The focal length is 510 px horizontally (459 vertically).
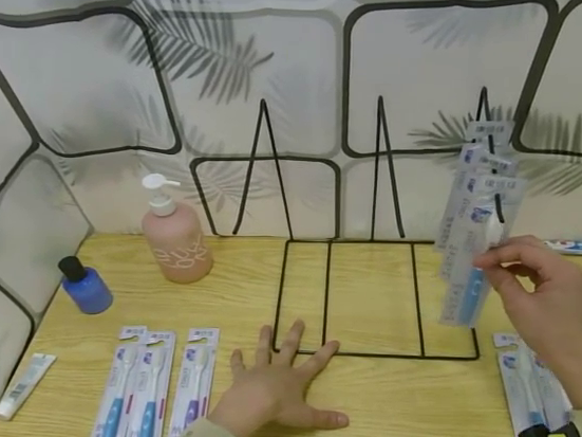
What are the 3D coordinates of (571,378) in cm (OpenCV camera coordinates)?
(22.9, 14.5, 41.0)

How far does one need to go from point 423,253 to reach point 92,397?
48.5cm

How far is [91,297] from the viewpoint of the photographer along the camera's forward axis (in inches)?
26.26

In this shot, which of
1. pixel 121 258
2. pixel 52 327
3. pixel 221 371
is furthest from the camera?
pixel 121 258

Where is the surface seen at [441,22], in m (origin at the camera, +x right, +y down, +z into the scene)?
(0.140, -0.201, 0.493)

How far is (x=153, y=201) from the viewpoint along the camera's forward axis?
62.7 centimetres

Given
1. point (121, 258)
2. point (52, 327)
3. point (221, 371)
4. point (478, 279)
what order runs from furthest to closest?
point (121, 258)
point (52, 327)
point (221, 371)
point (478, 279)

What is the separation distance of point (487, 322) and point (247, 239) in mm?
356

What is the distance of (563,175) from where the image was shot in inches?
24.30

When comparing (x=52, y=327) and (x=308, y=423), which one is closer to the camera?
(x=308, y=423)

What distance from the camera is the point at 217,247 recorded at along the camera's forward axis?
0.769 metres

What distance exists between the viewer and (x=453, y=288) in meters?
0.518

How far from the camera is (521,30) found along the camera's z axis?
49.5 cm

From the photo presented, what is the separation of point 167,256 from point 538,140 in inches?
18.90

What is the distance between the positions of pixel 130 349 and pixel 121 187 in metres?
0.257

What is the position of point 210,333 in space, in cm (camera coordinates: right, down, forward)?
(-10.5, 16.7, 64.9)

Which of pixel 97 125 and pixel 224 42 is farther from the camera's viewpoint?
pixel 97 125

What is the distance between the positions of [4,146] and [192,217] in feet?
0.774

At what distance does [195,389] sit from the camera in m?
0.591

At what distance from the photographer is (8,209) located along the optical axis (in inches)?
24.12

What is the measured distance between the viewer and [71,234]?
74.6cm

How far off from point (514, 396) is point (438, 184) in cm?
29.2

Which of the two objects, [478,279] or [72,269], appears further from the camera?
[72,269]
